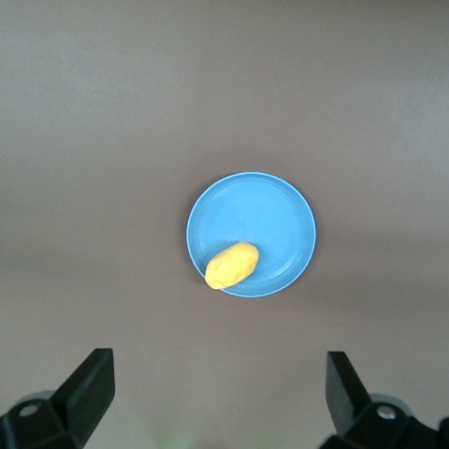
**Distance the end effector must still advance to draw level with the blue plate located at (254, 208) (m)? Roughly is fine. Tell me briefly.**
About 0.41 m.

**how far left right up down to get on the blue plate
Answer in m. Roughly is fine. Tell me briefly.**
Shift it 0.03 m to the right and 0.04 m up.

